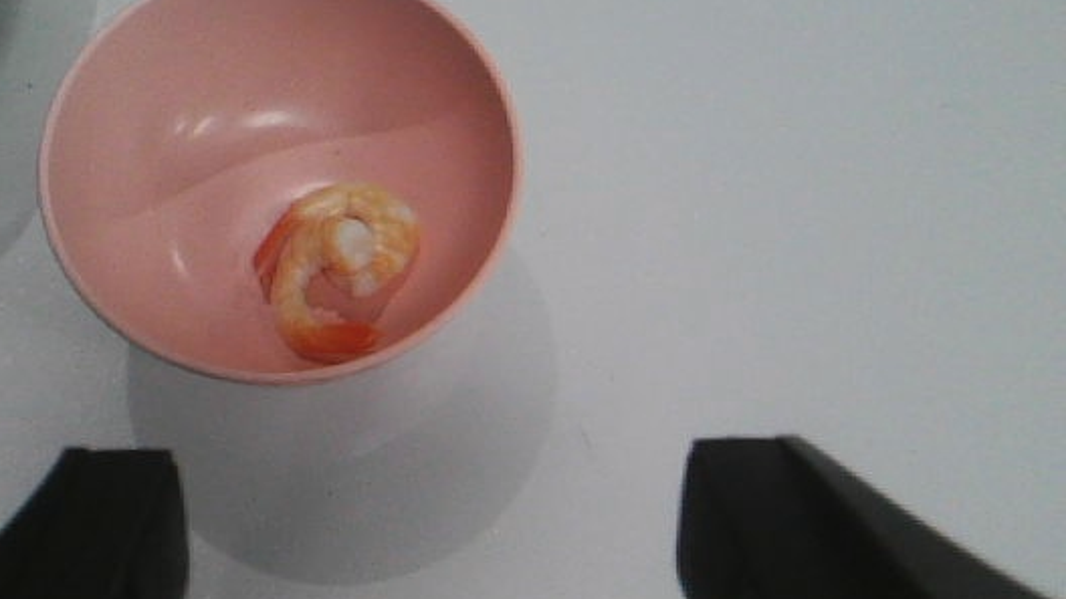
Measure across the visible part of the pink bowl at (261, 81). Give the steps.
Actual span: about 13.4 cm
Opposite edges: (41, 170), (519, 170)
Span in pixels = 519 - 41 = 478 px
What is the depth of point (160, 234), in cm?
31.8
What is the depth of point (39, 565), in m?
0.086
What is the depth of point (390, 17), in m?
0.313
